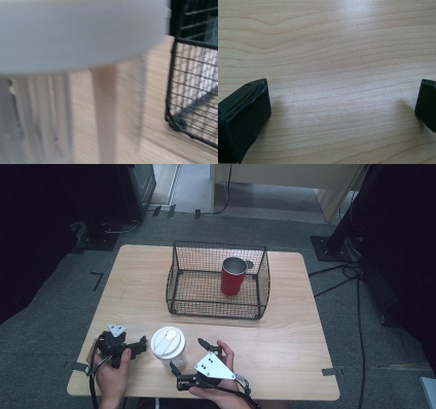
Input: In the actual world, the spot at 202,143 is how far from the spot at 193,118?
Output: 1.6 inches
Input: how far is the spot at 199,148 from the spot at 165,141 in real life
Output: 1.4 inches
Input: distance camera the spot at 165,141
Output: 11.1 inches
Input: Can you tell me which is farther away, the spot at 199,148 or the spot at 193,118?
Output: the spot at 193,118
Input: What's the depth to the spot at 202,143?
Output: 10.9 inches
